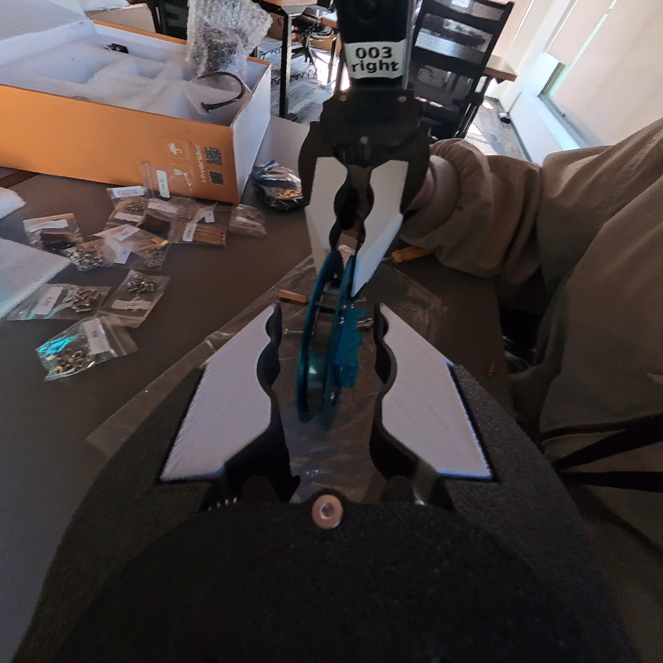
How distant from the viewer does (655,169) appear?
24.7 centimetres

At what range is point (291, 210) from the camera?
0.383 metres

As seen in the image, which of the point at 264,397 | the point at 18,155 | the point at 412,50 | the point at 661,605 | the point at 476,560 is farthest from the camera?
the point at 412,50

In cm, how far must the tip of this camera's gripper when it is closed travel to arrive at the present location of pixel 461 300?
24.9

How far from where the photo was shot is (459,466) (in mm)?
63

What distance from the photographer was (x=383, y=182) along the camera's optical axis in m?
0.191

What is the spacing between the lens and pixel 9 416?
184 mm

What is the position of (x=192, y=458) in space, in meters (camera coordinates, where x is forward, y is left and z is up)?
(0.064, 0.032, -0.029)

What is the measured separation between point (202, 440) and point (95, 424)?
18.3cm

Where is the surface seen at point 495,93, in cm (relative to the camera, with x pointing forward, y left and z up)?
(454.2, -267.5, 388.2)

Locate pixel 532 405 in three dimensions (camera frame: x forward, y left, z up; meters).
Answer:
(0.299, -0.217, -0.079)

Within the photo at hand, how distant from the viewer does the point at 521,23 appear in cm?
387.6

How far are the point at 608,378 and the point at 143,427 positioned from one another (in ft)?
1.055

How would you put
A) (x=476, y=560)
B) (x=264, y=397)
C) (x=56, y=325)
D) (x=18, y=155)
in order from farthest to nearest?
(x=18, y=155), (x=56, y=325), (x=264, y=397), (x=476, y=560)

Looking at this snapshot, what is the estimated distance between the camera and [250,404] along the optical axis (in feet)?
0.256

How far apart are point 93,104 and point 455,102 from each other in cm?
216.1

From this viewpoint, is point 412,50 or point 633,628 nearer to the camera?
point 633,628

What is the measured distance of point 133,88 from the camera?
36.5 centimetres

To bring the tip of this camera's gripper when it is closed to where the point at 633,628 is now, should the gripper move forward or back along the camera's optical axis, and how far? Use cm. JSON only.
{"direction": "forward", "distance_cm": 1.9}

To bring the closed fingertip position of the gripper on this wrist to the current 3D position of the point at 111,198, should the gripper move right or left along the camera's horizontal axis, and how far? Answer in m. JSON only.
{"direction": "left", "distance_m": 0.257}

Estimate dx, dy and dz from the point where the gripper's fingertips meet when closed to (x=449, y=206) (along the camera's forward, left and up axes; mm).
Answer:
(165, -135, 129)

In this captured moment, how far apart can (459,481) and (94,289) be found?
0.316 m

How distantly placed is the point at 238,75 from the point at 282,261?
0.332 m

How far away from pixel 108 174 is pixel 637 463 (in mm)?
576

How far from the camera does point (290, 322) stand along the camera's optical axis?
0.274 meters

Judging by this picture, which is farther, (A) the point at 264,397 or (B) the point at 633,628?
(B) the point at 633,628

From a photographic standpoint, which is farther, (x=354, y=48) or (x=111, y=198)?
(x=111, y=198)
